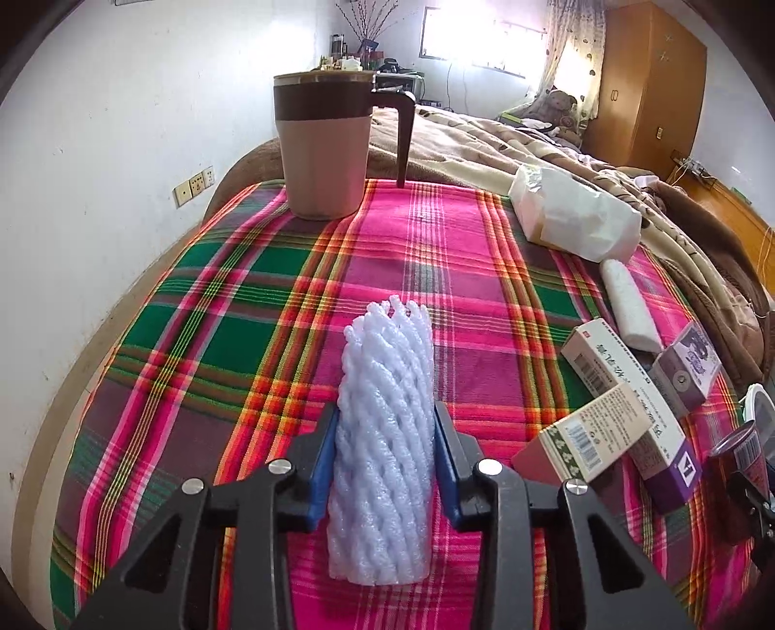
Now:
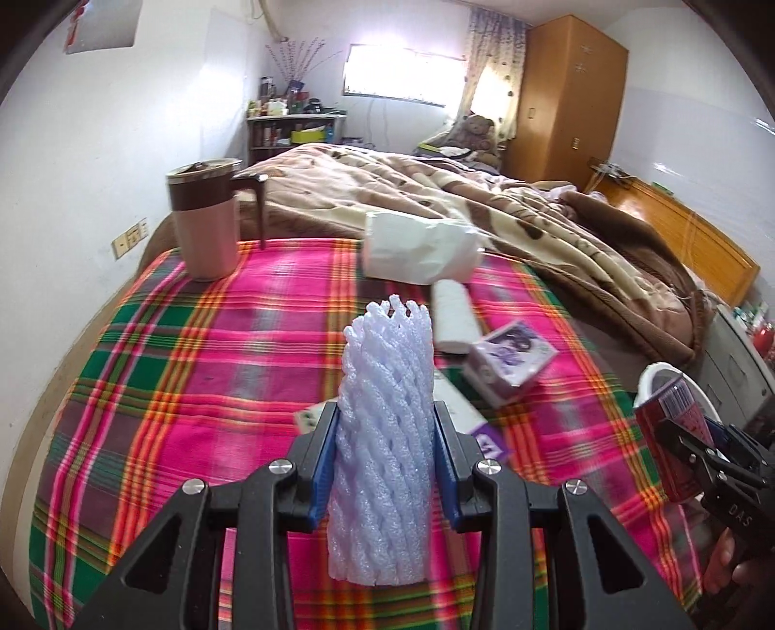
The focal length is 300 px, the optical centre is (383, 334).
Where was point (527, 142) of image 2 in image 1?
[609, 124]
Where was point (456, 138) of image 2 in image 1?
[538, 111]
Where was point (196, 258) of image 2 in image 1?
[310, 185]
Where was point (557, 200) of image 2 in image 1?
[645, 189]
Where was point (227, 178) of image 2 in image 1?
[366, 88]
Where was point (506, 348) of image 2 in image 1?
[693, 352]
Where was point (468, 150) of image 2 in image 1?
[550, 125]
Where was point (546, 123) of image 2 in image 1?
[630, 108]
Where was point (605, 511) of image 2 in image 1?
on the gripper
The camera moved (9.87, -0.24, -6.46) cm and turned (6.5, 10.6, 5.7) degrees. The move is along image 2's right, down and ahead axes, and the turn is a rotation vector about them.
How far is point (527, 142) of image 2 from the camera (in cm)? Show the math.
Same point in image 1: (609, 124)
Lens distortion: too large to triangulate
Depth ≈ 175.3 cm
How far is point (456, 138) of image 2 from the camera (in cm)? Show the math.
Same point in image 1: (538, 111)
Lens distortion: too large to triangulate
Depth ≈ 201.9 cm
